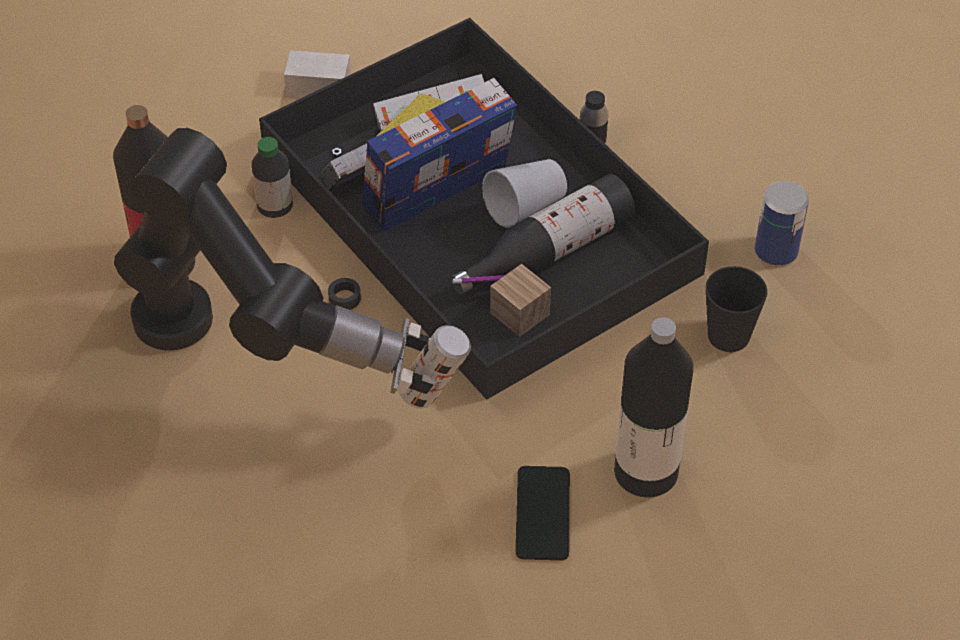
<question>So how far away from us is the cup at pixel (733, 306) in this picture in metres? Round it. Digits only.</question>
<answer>2.7</answer>
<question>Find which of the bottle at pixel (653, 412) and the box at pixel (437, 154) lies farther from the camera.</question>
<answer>box</answer>
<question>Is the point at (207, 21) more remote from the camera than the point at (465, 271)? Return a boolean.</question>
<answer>true</answer>
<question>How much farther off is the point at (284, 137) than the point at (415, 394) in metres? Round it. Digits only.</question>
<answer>0.4</answer>
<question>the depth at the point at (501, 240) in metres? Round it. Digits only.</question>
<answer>2.7</answer>
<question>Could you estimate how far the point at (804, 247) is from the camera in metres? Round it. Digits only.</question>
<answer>2.8</answer>
